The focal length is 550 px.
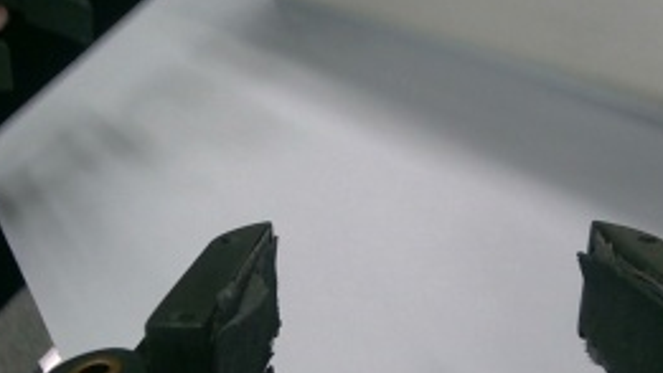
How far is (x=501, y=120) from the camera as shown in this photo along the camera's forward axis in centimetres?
26.4

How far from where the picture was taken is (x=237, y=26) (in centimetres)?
43.8

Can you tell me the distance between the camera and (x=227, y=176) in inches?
13.33

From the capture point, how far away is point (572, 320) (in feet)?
0.635

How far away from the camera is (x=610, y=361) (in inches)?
3.36

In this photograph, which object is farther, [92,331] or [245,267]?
[92,331]

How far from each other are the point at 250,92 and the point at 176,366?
1.058ft

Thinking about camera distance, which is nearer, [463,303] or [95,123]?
[463,303]

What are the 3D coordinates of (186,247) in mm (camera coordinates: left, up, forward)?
(81, -35, 318)

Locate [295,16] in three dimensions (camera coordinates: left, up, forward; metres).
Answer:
(0.024, 0.121, 0.408)

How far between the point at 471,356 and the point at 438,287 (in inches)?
1.34

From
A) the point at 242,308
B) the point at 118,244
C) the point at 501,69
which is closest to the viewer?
the point at 242,308

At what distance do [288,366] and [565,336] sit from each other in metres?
0.118

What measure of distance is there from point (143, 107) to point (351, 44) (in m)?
0.173

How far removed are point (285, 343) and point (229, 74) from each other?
0.725ft

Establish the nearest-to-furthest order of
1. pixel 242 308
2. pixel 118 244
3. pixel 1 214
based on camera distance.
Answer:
pixel 242 308, pixel 118 244, pixel 1 214

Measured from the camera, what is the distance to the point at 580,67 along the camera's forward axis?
0.816 feet

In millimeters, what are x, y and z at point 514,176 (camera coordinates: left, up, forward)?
(-82, 4, 242)

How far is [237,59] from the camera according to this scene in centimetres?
41.1

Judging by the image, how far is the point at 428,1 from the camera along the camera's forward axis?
0.331 metres

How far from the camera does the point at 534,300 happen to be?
0.205 meters

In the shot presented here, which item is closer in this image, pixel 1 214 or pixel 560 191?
pixel 560 191

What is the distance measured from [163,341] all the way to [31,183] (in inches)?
16.73
